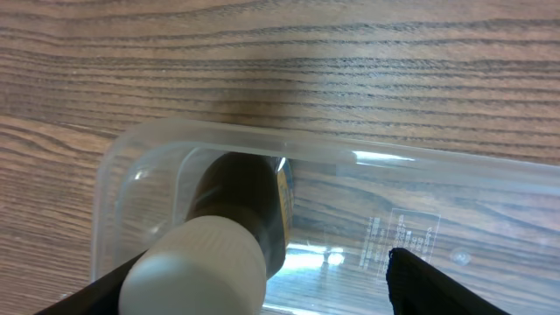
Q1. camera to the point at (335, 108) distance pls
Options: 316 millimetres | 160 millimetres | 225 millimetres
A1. 160 millimetres

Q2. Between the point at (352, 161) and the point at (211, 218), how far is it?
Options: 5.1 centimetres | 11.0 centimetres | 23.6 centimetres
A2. 11.0 centimetres

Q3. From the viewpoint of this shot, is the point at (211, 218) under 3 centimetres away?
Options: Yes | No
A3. No

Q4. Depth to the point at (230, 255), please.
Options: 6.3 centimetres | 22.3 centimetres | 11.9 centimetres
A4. 6.3 centimetres

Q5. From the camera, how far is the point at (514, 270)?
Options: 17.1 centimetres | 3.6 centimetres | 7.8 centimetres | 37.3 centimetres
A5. 17.1 centimetres

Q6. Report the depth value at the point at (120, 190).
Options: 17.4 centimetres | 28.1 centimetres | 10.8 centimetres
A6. 17.4 centimetres

